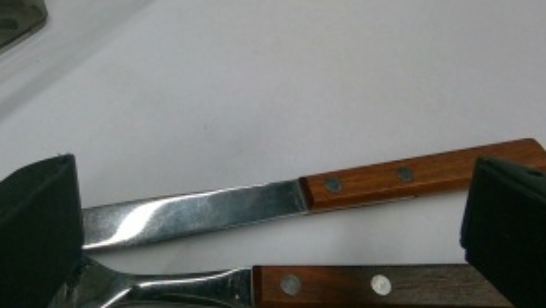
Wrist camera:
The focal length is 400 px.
which is nearer, the fork at (231, 286) or the knife at (307, 194)
A. the fork
B. the knife
A. the fork
What's the 3D distance the fork at (231, 286) to the knife at (307, 194)?
A. 2.7 cm
B. 4.1 cm
B. 4.1 cm
Measure the spot at (425, 47) to the spot at (406, 24), straight line.
A. 1.8 cm
B. 3.2 cm
A. 1.8 cm
Which one is more in the foreground, the spot at (244, 94) or the spot at (211, 198)?
A. the spot at (211, 198)
B. the spot at (244, 94)
A. the spot at (211, 198)
Distance of the spot at (118, 150) relative to the spot at (283, 225)?
A. 10.5 cm
B. 6.7 cm
B. 6.7 cm
Calculate the distance from the spot at (211, 198) to the spot at (244, 94).
A. 10.4 cm
B. 5.3 cm
C. 20.5 cm
B. 5.3 cm
